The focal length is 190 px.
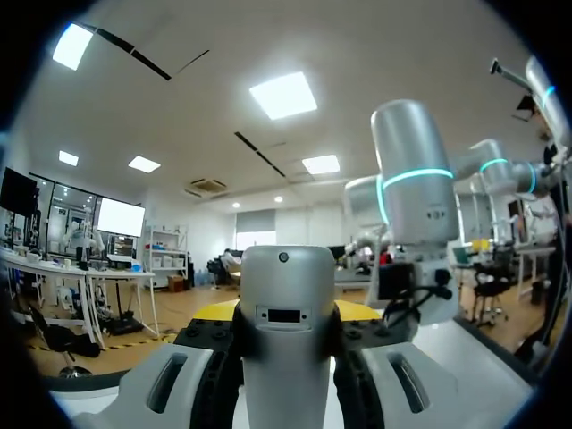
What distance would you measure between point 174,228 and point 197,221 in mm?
791

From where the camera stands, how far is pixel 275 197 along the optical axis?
5.031m

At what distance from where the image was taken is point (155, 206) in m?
3.974

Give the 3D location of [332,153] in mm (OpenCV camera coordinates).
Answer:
(719, -1175, 3078)

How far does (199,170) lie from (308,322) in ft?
12.978

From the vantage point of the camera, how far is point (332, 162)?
10.999ft

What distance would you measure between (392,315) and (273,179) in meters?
4.092

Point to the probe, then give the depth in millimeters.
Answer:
(288, 340), 77 millimeters

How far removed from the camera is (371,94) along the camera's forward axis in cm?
168.5

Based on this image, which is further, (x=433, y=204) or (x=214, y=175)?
(x=214, y=175)

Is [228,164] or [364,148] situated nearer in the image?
[364,148]

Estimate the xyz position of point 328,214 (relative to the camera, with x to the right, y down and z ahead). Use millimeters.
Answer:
(1037, -170, 5101)

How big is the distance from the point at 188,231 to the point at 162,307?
2.697 metres

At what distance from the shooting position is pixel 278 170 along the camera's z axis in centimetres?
369.6

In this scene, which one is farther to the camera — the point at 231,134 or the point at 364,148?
the point at 364,148

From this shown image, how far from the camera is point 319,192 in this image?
4.741 m

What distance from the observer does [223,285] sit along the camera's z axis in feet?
16.062

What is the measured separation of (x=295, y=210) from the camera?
17.726 feet
